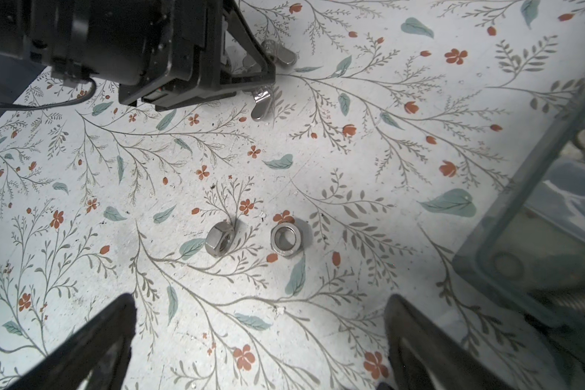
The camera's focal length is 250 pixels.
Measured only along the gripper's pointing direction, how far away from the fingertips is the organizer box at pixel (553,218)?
Estimated 5.9 centimetres.
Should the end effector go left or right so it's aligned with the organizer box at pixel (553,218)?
Right, as far as I can tell.
